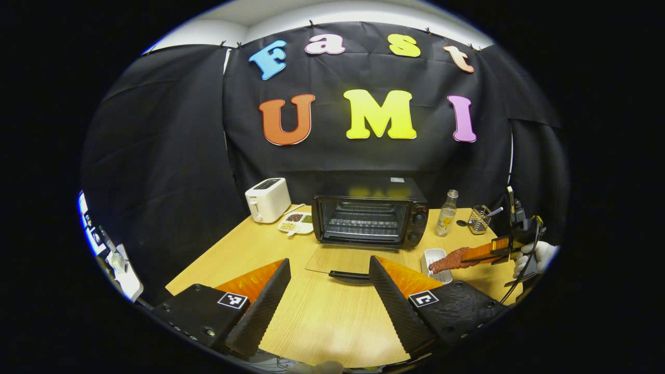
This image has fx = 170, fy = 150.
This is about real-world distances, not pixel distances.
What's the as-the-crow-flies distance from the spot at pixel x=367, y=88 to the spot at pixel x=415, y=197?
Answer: 60.0 centimetres
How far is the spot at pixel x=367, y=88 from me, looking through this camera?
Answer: 61.0 centimetres
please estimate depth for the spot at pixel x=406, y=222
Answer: 39.7 centimetres
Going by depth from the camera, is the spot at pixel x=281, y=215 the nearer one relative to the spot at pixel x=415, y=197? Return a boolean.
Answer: false
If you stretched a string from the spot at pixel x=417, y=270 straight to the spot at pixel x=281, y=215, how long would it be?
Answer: 56.0 centimetres
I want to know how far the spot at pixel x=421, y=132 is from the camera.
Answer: 62.7 centimetres
